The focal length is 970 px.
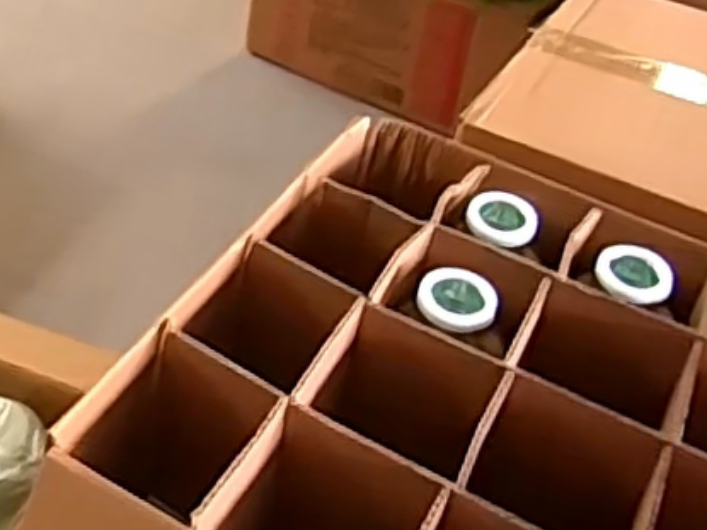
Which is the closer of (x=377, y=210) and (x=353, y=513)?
(x=353, y=513)

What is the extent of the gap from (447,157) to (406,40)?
796mm

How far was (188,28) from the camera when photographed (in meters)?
1.890

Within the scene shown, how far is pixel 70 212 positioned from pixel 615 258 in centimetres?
82.0

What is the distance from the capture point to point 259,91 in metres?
1.754

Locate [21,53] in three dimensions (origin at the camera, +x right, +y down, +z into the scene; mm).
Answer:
(-607, -385, 1687)

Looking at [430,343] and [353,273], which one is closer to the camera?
[430,343]

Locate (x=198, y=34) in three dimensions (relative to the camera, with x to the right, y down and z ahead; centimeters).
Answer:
(-31.3, -46.2, 188.0)

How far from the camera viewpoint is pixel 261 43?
5.797 feet

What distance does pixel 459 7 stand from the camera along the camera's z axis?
1.598 m

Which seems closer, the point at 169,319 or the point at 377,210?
the point at 169,319

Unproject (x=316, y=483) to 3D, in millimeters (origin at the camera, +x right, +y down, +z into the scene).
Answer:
(-28, 141, 677)

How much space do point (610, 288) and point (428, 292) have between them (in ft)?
0.528

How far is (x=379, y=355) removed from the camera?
750 millimetres

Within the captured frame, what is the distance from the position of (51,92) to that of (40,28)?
9.21 inches

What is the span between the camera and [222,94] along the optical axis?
1735mm

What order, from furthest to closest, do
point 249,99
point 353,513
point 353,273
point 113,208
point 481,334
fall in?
point 249,99 > point 113,208 > point 353,273 > point 481,334 > point 353,513

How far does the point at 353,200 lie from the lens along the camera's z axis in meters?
0.840

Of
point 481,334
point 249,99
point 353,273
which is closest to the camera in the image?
point 481,334

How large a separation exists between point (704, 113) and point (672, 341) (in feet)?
1.138

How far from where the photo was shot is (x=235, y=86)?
176.9 cm

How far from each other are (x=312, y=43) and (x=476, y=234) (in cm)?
96.6

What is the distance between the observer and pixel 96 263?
128.5 centimetres
